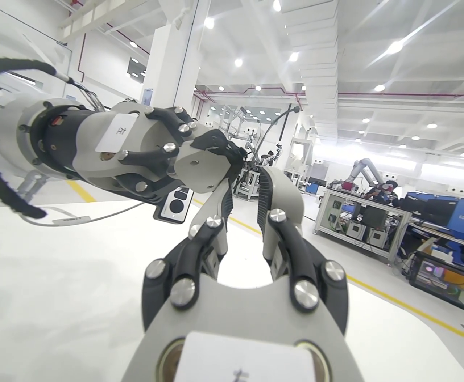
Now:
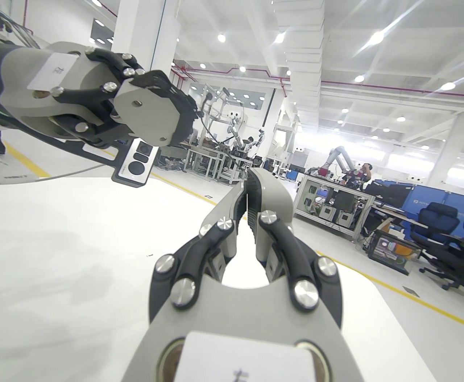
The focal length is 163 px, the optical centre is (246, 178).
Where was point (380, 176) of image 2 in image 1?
[413, 188]
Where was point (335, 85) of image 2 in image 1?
[353, 96]
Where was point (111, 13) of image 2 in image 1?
[144, 52]
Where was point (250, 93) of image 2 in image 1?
[266, 109]
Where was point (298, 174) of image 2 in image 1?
[319, 187]
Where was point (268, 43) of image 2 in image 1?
[282, 62]
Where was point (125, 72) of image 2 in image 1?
[181, 129]
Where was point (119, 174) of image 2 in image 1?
[162, 214]
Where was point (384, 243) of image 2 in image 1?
[428, 268]
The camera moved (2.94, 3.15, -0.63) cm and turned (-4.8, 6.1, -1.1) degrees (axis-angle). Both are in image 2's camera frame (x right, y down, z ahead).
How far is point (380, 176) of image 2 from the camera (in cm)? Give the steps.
Match in image 1: (413, 188)
Lens distortion: small
With the camera's turn undone = (413, 188) rotated by (4.8, -6.1, 1.1) degrees = (380, 177)
Disparity in y = 177 - 176 = 1 px, too small to triangulate
Depth ≈ 591.0 cm
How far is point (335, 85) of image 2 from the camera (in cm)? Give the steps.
Match in image 1: (353, 96)
Lens distortion: small
With the camera's turn undone = (353, 96) rotated by (4.8, -6.1, 1.1) degrees = (335, 86)
Disparity in y = 86 - 85 = 1 px, too small to triangulate
Depth ≈ 518.6 cm
